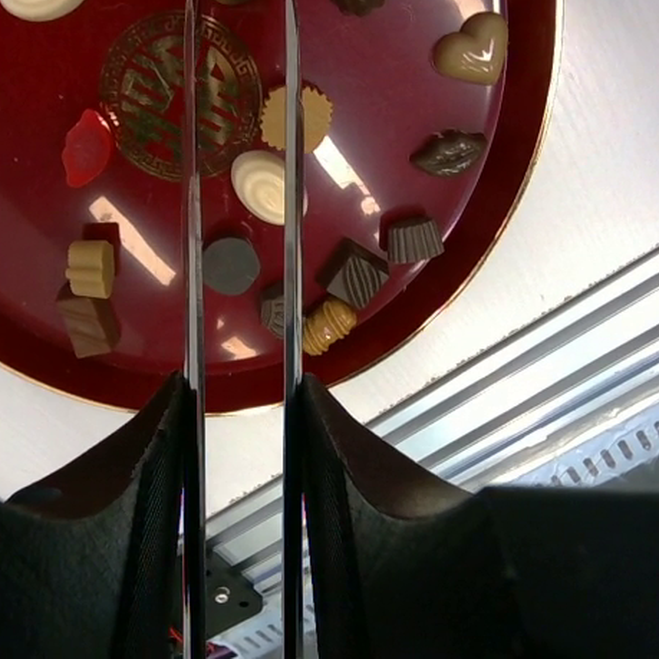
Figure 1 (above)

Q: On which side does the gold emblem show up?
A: left
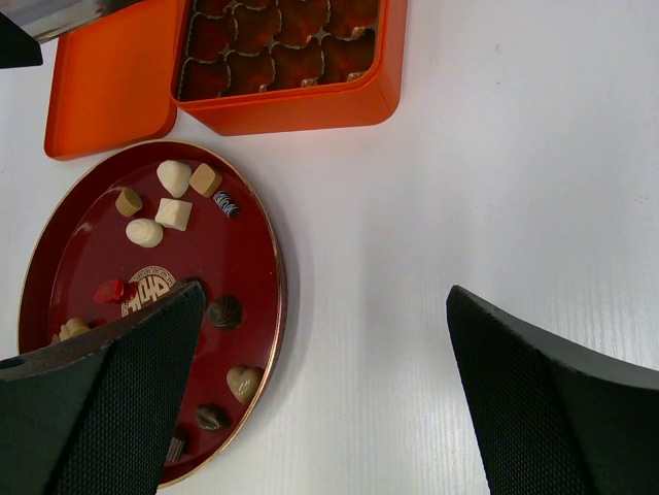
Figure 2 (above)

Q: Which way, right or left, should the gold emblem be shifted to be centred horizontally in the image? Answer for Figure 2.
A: right
